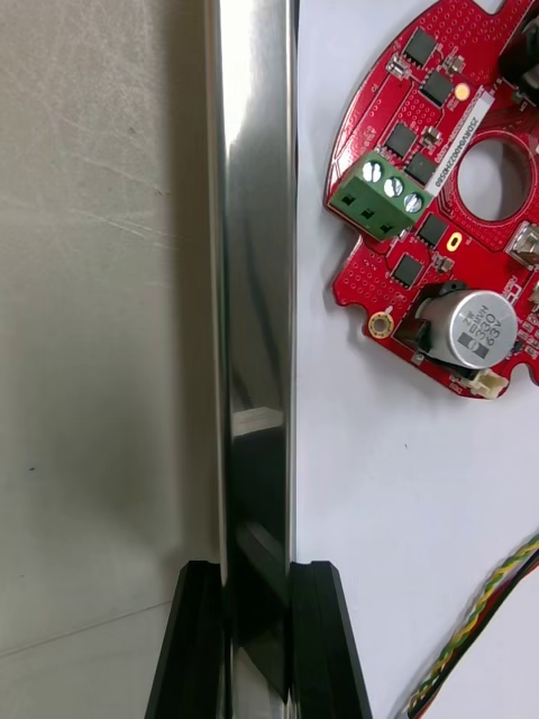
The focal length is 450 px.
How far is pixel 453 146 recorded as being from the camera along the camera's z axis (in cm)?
10.1

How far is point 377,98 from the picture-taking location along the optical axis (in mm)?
99

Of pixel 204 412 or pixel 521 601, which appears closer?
pixel 204 412

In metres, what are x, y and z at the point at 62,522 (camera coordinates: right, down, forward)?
(-0.044, 0.037, 0.099)

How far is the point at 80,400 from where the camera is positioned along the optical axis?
9.4cm

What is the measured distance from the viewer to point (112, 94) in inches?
3.26

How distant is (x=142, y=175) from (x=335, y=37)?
0.176ft

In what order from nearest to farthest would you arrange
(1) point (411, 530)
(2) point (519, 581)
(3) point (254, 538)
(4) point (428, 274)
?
(3) point (254, 538) → (4) point (428, 274) → (1) point (411, 530) → (2) point (519, 581)

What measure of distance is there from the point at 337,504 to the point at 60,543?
71 millimetres

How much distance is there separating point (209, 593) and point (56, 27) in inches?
4.35

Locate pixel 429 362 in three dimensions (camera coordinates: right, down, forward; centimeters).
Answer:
(4.4, 0.1, 11.4)

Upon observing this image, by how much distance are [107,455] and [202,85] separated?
8.0 centimetres

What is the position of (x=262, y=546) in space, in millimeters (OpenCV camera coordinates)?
(0, 37, 86)

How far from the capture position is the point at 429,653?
5.77 inches

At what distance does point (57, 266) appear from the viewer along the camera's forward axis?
0.087 m

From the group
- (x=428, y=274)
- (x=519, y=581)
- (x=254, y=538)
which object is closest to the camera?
(x=254, y=538)

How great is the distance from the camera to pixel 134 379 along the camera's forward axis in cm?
9.6

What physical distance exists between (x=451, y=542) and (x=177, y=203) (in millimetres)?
126

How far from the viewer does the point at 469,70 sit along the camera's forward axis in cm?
9.9

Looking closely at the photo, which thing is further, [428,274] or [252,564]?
[428,274]

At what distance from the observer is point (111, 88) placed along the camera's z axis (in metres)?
0.083

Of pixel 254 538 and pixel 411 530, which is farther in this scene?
pixel 411 530

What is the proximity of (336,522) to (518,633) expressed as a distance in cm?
9.6
